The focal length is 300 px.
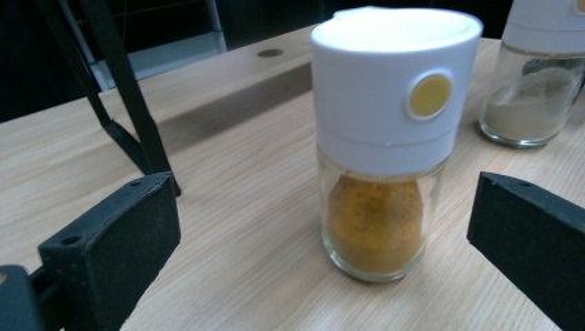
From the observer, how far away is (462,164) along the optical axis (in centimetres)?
27.9

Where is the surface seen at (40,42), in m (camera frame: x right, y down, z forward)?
(-1.230, -0.606, 1.452)

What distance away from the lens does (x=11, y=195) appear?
11.98 inches

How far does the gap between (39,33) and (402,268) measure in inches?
75.93

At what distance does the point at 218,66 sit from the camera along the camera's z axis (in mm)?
575

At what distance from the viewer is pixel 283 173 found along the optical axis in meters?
0.292

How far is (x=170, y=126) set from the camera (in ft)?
1.298

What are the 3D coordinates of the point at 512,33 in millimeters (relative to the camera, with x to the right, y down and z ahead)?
(196, -118, 265)

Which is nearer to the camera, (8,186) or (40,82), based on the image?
(8,186)

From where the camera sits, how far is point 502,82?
0.285m

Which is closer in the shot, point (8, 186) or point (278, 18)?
point (8, 186)

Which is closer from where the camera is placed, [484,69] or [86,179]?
[86,179]

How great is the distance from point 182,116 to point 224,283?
0.281 metres

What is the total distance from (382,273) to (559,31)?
0.798ft

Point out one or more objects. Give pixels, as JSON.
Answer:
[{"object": "jar", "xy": [382, 145]}]

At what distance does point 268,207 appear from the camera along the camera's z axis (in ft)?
0.839

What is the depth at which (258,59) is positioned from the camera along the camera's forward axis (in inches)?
23.13

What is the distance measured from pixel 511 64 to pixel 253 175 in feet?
0.860
